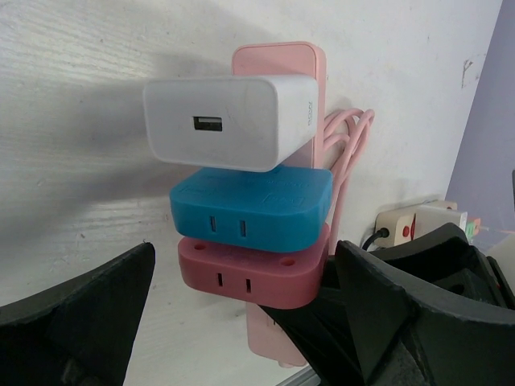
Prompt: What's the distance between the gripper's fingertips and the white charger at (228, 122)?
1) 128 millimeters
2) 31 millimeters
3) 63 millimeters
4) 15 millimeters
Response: 3)

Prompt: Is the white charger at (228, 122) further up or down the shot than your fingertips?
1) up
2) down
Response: 1)

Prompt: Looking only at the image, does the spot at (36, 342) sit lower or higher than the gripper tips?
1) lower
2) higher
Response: 1)

